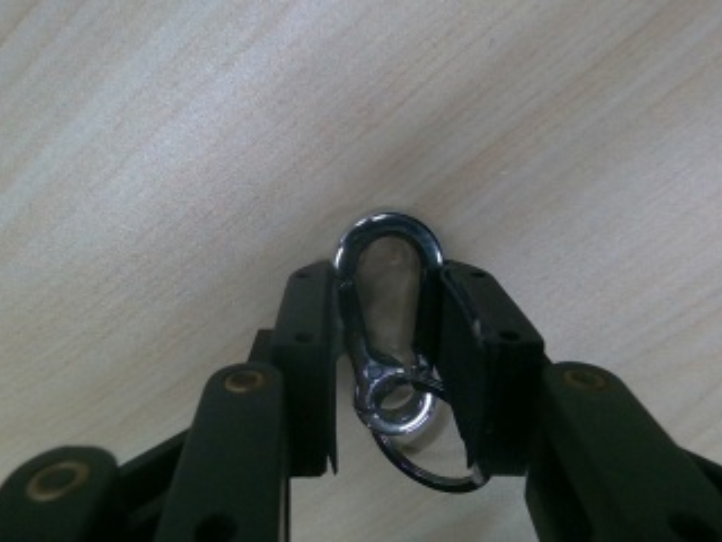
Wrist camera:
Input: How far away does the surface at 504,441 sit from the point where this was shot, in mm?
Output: 78
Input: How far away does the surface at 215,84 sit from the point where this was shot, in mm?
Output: 95
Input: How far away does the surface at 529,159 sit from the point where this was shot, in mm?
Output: 103
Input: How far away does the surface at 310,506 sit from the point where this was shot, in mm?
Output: 124
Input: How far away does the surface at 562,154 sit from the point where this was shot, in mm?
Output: 103
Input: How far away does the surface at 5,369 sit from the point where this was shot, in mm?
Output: 109
